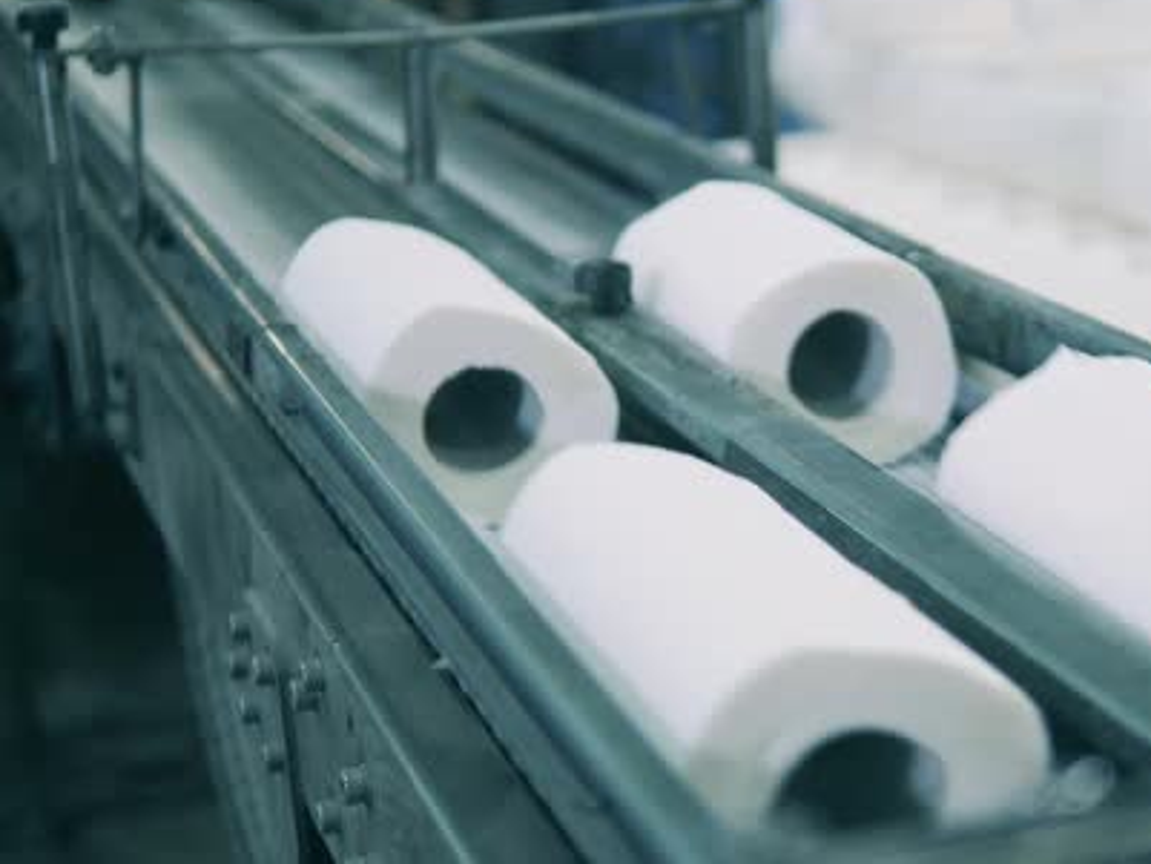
How far is the hollow center of roll near (862, 785) from where the picture was taken? Roughly is fine.
Approx. 93 centimeters
How distant is the hollow center of roll near (862, 785) from point (759, 721)? Roughly is fine.
Approx. 6 centimeters
Please determine how far apart point (991, 632) and point (667, 710) are. Roughly is fine.
Approx. 12 centimeters
camera to point (991, 632) distance pls
Roughly is fine.
Approx. 95 centimeters
What's the distance to point (581, 595) from the camera position? Roughly is fine.
Approx. 97 centimeters
So how far away from us is point (667, 710) in this picture? Roughly is fine.
Approx. 90 centimeters
Need depth of point (759, 721) from the camera. Roughly is fine.
Approx. 88 centimeters
